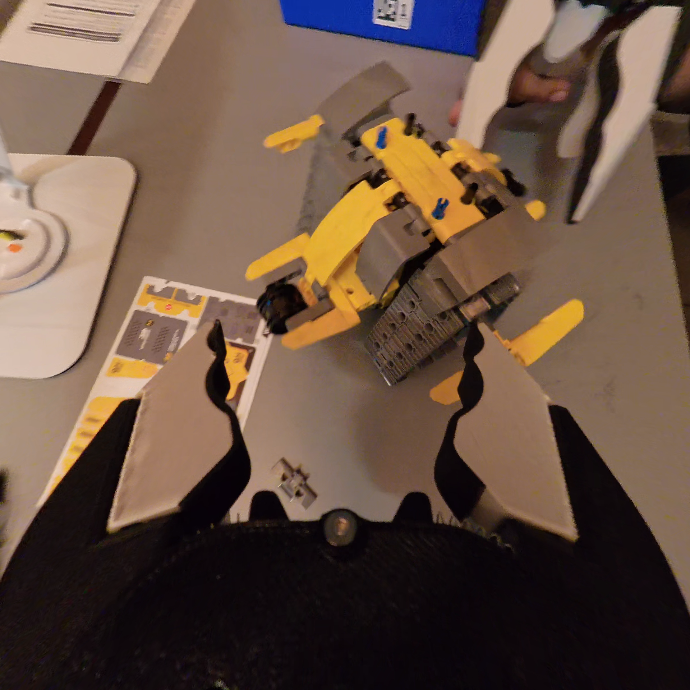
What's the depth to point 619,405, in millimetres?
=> Approx. 228 mm.
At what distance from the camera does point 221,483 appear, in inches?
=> Approx. 2.6 in.
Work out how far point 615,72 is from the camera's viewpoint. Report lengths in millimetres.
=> Approx. 160 mm.
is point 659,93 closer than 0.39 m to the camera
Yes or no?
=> Yes.
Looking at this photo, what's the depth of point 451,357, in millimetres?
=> Approx. 241 mm.
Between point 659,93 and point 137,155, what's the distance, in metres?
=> Approx. 0.415 m.
